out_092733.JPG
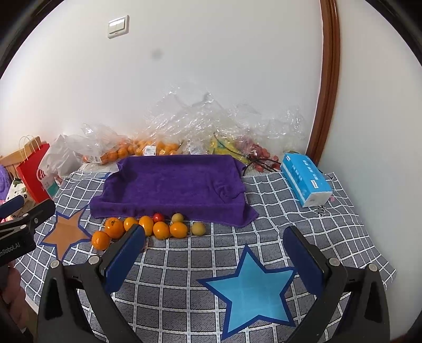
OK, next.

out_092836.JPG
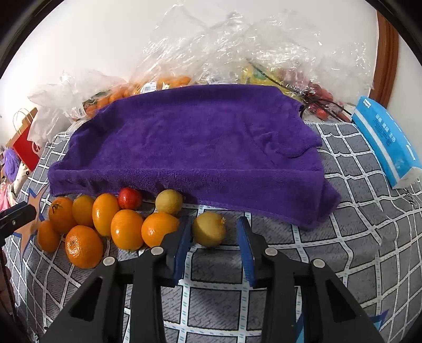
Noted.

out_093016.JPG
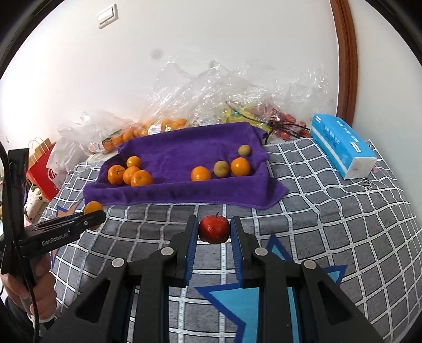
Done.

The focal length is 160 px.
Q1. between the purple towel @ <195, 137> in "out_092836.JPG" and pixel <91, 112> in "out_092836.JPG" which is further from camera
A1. pixel <91, 112> in "out_092836.JPG"

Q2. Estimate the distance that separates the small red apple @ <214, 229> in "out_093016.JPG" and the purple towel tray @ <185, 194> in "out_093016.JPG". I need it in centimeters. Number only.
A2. 14.4

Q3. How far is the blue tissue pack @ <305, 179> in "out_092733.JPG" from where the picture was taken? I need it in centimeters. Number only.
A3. 35.1

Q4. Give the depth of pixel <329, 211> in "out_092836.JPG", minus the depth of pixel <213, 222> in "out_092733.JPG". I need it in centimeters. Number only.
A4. -20.5

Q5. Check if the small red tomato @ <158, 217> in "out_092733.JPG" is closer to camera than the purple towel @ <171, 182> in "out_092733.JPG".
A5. yes

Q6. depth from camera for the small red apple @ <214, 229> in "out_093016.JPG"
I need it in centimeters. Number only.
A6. 11.1

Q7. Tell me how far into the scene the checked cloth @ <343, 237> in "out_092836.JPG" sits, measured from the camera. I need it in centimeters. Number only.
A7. 10.2

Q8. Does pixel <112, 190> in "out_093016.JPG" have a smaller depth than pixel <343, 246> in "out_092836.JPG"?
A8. no

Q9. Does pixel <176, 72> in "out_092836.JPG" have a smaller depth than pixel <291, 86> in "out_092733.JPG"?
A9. yes

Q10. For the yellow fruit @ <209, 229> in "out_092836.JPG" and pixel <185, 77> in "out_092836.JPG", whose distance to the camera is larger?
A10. pixel <185, 77> in "out_092836.JPG"

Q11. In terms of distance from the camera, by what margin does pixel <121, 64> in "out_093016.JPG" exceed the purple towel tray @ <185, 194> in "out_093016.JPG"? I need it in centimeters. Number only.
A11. 13.8

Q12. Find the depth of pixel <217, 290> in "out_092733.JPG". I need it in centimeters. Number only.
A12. 21.0

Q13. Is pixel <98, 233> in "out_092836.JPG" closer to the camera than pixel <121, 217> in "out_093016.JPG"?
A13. yes

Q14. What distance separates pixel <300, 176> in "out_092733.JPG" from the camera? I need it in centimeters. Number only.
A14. 36.4

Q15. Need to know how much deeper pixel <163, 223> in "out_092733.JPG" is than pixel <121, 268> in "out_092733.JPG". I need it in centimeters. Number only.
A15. 22.7

